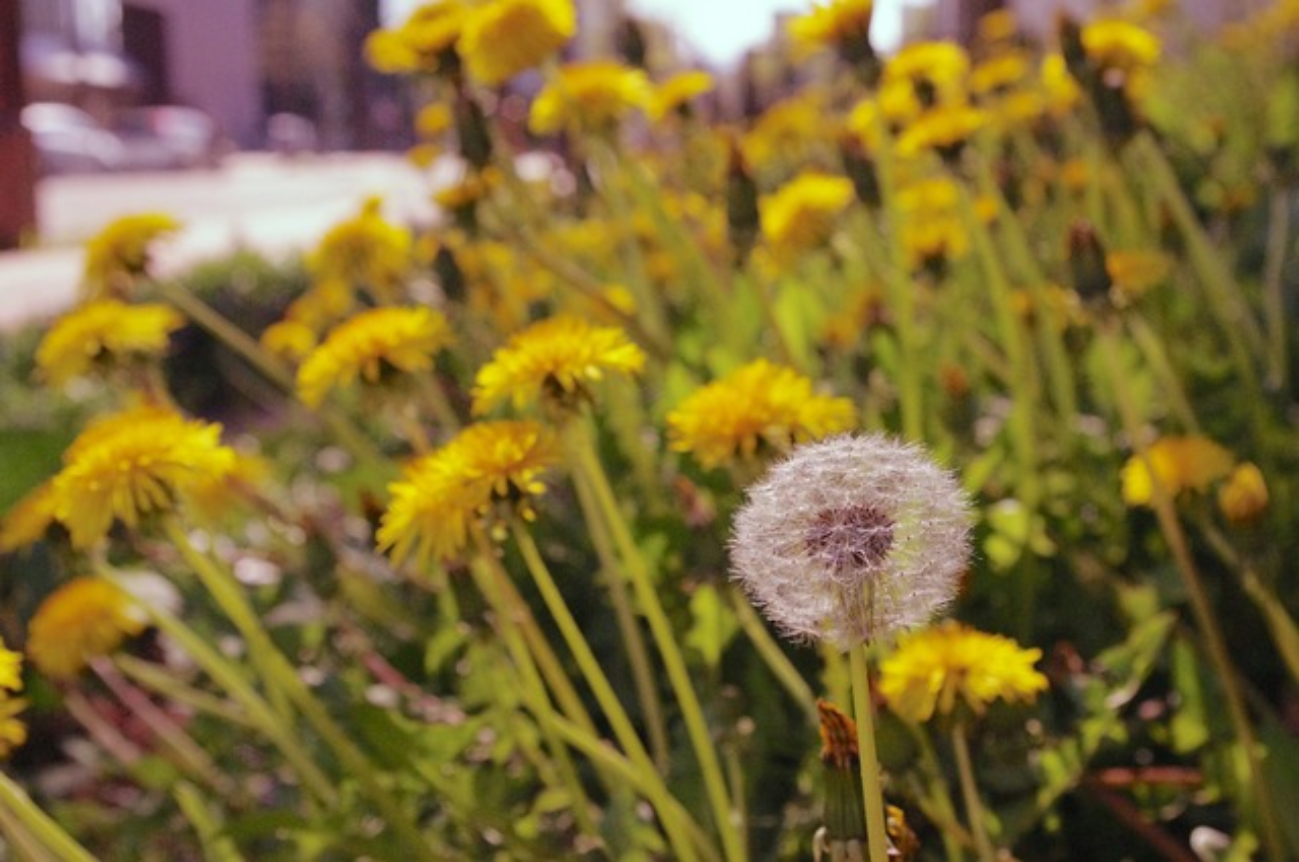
Question: Range to the green leaf seen at (711, 625)? No need to be exact.
Answer: 612 mm.

Question: closer to camera: the dandelion seed or the green stem seen at (900, 286)?
Answer: The dandelion seed.

Question: If you measured from the camera, how much farther would the point at (360, 236) be than the yellow dandelion flower seen at (754, 414)? No need to be exact.
Answer: 268 mm.

